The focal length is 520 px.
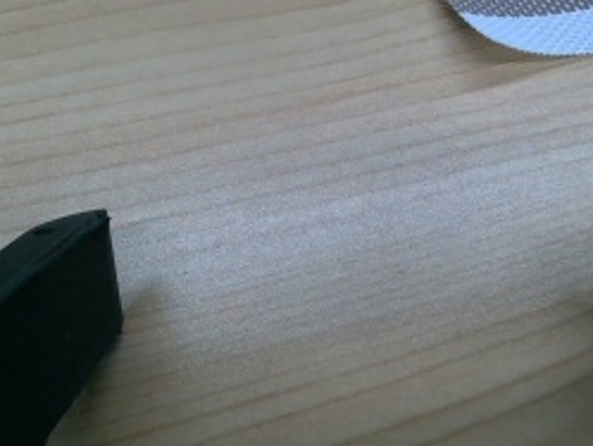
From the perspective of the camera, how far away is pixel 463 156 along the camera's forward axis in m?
0.111

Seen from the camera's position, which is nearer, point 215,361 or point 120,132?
point 215,361

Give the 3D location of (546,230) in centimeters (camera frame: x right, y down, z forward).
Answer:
(5.1, 0.1, 10.3)

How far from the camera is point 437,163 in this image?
0.110 metres

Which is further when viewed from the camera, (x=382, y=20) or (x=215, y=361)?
(x=382, y=20)

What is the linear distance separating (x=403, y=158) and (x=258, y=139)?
32 mm

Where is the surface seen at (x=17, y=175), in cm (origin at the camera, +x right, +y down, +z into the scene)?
(-6.0, -1.0, 11.2)

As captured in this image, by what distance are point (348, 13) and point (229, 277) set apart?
0.074m

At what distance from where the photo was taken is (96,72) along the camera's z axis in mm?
123

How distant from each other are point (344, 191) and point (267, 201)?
16 mm

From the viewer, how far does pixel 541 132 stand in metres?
0.113

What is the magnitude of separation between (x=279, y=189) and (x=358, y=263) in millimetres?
23

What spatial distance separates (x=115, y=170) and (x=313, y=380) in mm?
60

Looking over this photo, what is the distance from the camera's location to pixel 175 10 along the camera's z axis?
5.14 inches

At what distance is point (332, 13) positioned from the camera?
0.129m

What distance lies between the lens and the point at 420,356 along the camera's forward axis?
0.310 feet

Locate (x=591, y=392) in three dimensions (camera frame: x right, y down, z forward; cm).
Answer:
(5.3, 3.0, 9.1)

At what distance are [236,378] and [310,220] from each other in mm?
33

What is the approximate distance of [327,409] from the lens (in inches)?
3.60

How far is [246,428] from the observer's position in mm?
91
